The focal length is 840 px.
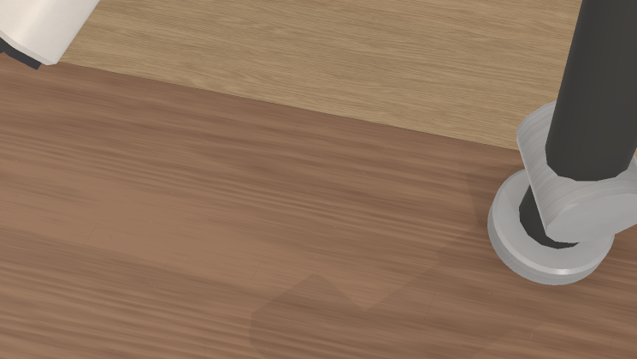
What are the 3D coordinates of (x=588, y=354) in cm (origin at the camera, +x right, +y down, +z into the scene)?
(26.2, 16.9, 81.5)

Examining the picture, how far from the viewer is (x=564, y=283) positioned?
84.2cm

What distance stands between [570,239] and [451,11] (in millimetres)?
1414

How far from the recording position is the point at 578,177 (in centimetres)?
71.0

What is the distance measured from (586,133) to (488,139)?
1.281 m

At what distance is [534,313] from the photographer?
83.4 centimetres

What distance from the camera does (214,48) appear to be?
6.673 feet

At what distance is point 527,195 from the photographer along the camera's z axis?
2.689 feet

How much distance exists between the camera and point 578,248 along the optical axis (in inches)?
32.72

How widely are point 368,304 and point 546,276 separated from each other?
17.8cm

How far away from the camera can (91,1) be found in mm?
492

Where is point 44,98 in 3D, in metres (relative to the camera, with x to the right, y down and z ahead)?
(-0.313, -0.092, 0.951)

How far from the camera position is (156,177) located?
2.963ft

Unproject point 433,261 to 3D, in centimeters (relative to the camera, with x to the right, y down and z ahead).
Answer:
(11.7, 8.4, 86.0)

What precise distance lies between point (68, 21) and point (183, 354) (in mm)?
414

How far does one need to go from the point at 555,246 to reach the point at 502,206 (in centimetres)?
6.6

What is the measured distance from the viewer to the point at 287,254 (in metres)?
0.862

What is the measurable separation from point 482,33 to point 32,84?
135.1 cm
